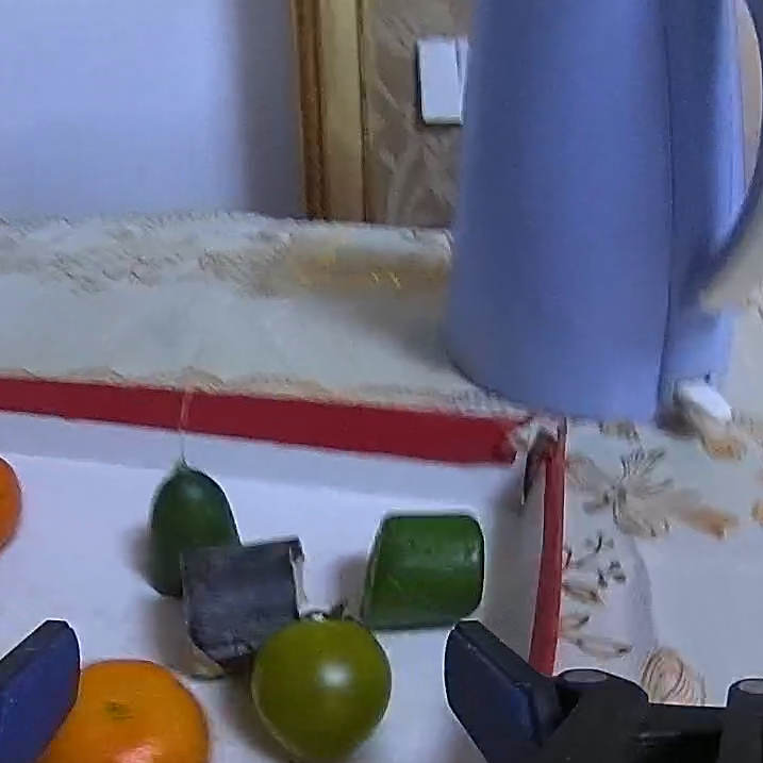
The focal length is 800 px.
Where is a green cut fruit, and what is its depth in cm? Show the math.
Pixel: (421, 571)
Edge pixels: (366, 570), (484, 570)
Size in pixels = 484 − 366 = 118 px
Actual size ≈ 3.3 cm
Depth = focal length × actual size / size in pixels = 800 × 3.3 / 118 = 22.4 cm
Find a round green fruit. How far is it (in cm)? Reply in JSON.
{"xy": [321, 690], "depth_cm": 18.1}
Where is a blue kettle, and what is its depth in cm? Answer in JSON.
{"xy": [581, 163], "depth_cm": 29.0}
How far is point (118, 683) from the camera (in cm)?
17.2
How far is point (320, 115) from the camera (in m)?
0.806
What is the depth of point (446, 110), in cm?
79.5
